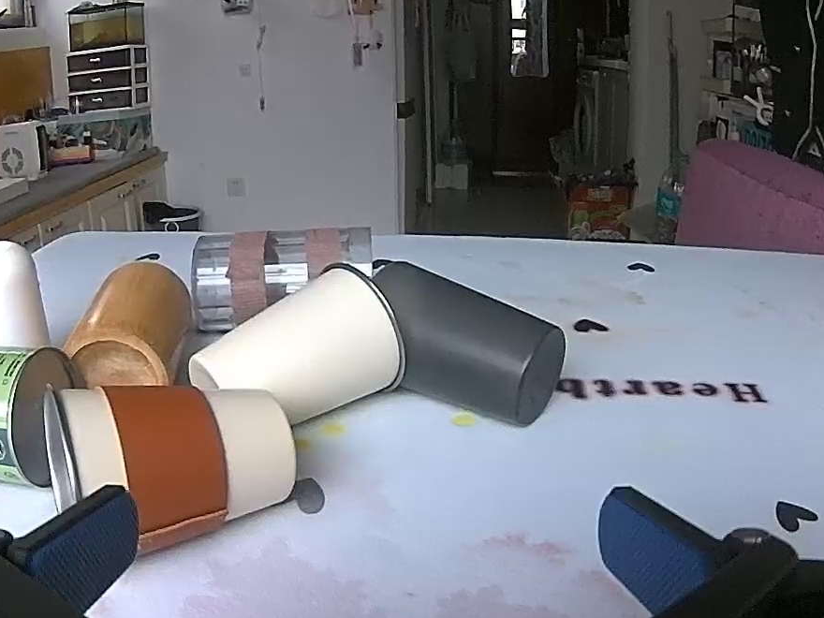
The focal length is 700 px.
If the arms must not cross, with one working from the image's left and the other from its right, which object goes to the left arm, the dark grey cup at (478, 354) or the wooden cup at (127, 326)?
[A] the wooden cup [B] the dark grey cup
[A]
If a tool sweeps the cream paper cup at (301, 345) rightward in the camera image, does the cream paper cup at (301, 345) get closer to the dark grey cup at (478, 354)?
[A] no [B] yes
[B]
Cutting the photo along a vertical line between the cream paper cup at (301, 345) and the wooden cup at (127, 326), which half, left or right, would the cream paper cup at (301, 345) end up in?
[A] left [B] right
[B]
